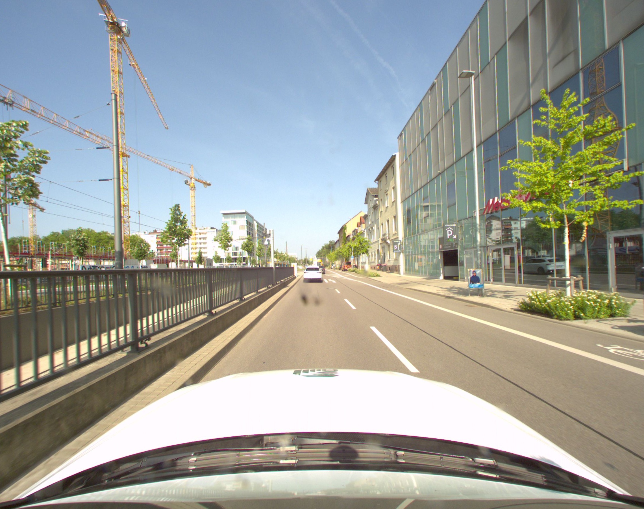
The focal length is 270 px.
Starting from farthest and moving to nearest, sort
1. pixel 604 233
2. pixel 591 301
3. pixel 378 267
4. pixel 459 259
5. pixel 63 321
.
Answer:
pixel 378 267 → pixel 459 259 → pixel 604 233 → pixel 591 301 → pixel 63 321

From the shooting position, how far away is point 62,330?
7.56ft

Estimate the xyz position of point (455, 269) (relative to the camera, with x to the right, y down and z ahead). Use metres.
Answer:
(11.92, 1.36, 25.08)

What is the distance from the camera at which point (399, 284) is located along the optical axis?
2271cm

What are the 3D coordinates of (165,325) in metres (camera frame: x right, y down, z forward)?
(-2.32, 1.03, 3.92)

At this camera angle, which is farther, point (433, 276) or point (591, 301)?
point (433, 276)

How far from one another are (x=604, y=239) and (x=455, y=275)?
47.2 feet

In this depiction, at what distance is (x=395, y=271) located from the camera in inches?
1499

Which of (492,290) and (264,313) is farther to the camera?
(492,290)

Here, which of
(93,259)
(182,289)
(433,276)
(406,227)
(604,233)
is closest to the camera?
(182,289)

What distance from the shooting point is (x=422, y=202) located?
1118 inches

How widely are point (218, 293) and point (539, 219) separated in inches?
397

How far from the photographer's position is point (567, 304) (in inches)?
305

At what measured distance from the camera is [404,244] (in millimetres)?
34732

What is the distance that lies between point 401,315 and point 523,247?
10.9 m

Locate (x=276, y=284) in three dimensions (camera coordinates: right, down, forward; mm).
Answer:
(-2603, 1628, 15169)

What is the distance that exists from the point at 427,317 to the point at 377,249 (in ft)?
133

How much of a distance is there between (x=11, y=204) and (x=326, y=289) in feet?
50.1

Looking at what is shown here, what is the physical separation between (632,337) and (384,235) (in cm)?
3550

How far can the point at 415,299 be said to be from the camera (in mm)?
12709

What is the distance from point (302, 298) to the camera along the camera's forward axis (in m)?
13.3

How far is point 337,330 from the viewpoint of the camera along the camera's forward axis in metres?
6.57

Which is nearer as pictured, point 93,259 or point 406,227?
point 406,227
